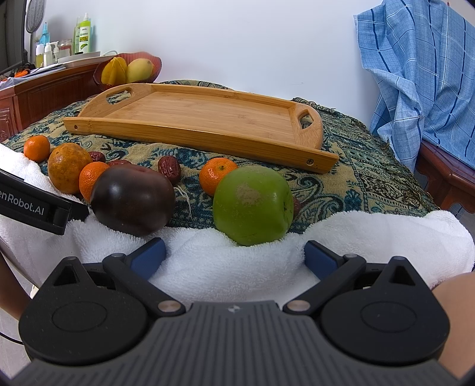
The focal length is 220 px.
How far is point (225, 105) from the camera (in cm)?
39.0
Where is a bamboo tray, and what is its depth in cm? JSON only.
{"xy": [253, 126], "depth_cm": 31.0}
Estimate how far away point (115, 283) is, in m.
0.07
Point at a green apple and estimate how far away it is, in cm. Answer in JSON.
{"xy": [253, 202], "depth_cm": 13.6}
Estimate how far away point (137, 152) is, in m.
0.24
